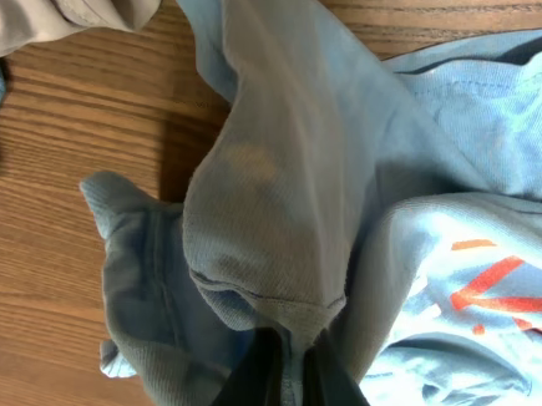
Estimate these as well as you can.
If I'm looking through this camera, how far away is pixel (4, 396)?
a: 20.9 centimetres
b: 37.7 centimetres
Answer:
b: 37.7 centimetres
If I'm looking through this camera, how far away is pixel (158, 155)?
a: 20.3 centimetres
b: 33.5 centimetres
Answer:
a: 20.3 centimetres
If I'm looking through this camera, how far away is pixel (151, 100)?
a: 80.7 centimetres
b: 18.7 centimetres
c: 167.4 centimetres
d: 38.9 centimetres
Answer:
b: 18.7 centimetres
